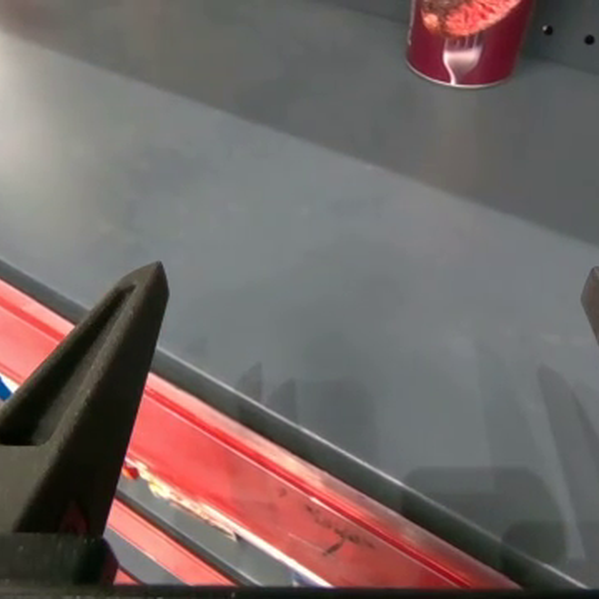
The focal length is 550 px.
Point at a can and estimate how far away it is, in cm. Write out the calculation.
Position in the image: (466, 32)
Opposite edges: (408, 44), (521, 44)
Size in pixels = 521 − 408 = 113 px
Actual size ≈ 6.2 cm
Distance from the camera = focal length × actual size ÷ size in pixels = 550 × 6.2 ÷ 113 = 30.2 cm
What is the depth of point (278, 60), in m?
0.318
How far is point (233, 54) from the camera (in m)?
0.324
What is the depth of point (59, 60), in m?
0.321
